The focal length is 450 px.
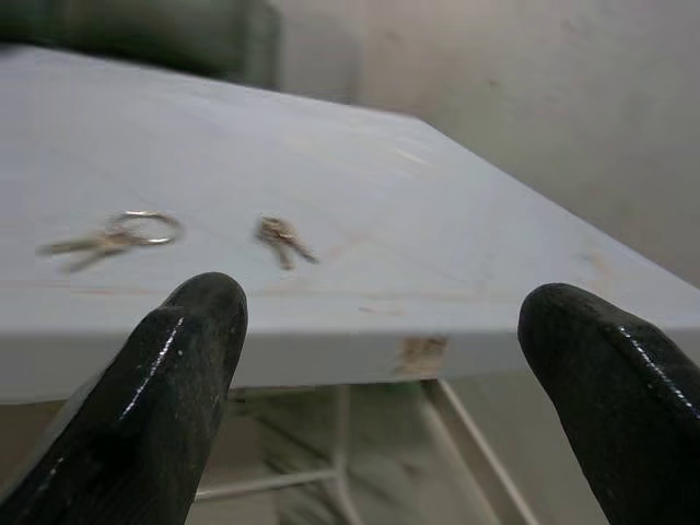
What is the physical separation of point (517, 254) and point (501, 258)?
0.033m

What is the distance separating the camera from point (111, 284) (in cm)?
23.5

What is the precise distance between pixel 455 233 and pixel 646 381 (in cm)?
37.9

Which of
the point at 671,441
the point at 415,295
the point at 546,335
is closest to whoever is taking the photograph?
the point at 671,441

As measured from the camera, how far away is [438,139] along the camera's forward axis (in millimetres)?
856

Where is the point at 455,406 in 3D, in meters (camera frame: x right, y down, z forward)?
(0.247, 0.348, 1.079)

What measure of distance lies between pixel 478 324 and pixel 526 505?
0.796 meters

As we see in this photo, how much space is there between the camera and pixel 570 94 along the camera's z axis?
0.869 metres

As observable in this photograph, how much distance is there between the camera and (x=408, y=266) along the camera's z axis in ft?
1.137

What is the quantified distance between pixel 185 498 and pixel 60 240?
0.237m

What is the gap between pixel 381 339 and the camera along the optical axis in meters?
0.267

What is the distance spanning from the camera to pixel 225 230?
12.68 inches

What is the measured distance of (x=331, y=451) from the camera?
3.220 feet

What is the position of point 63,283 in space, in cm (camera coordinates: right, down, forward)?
(-14.7, 1.1, 22.6)

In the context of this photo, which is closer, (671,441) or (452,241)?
(671,441)

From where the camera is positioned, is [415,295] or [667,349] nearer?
[667,349]

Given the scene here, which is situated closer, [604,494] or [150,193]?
[604,494]

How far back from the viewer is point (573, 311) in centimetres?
8.6

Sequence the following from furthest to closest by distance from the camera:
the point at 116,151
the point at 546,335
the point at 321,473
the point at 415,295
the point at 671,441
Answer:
the point at 321,473, the point at 116,151, the point at 415,295, the point at 546,335, the point at 671,441

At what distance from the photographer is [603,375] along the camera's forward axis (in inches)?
2.92

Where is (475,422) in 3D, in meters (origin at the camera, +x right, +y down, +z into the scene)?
(0.283, 0.372, 1.033)

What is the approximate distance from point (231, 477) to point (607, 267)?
0.768m

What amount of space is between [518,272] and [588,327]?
32.8cm
